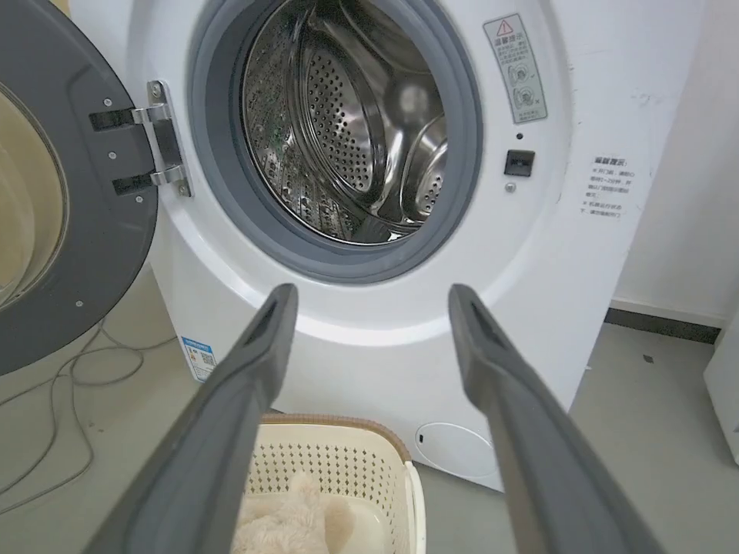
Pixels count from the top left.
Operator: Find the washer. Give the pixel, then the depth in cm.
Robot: (566, 268), 34cm
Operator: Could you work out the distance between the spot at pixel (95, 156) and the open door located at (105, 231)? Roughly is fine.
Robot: 9cm
